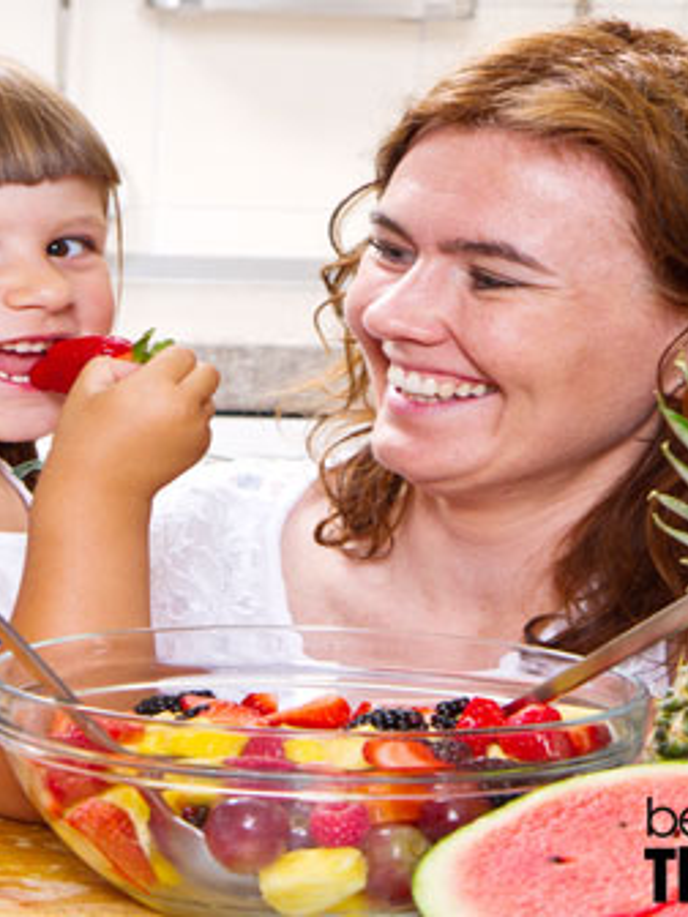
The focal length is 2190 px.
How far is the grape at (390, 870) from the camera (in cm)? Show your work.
Opposite edges: (395, 825), (395, 906)
Actual size: about 3.7 cm
Apparent size = 906 - 825 = 81 px
Distance = focal length * actual size / apparent size = 2190 * 3.7 / 81 = 100.0 cm
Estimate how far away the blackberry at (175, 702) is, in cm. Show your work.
Opposite edges: (135, 709), (217, 697)
Actual size: about 4.2 cm
Apparent size = sqrt((217 - 135)^2 + (709 - 697)^2) = 83 px
Distance = focal length * actual size / apparent size = 2190 * 4.2 / 83 = 110.8 cm
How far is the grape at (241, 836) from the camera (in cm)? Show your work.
Opposite edges: (204, 835), (290, 835)
Actual size: about 3.9 cm
Apparent size = 290 - 204 = 86 px
Distance = focal length * actual size / apparent size = 2190 * 3.9 / 86 = 99.3 cm
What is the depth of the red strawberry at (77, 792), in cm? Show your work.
Opposite edges: (45, 786), (111, 786)
Actual size: about 3.2 cm
Apparent size = 111 - 45 = 66 px
Distance = focal length * actual size / apparent size = 2190 * 3.2 / 66 = 106.2 cm
